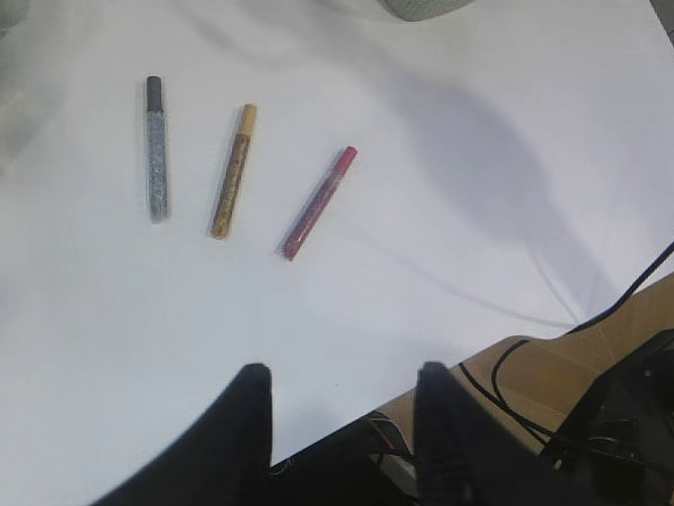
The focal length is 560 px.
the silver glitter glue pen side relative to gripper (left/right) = left
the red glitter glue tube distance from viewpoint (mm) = 505
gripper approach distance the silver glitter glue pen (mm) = 388
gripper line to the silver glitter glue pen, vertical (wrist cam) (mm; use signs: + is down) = -10
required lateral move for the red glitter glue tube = left
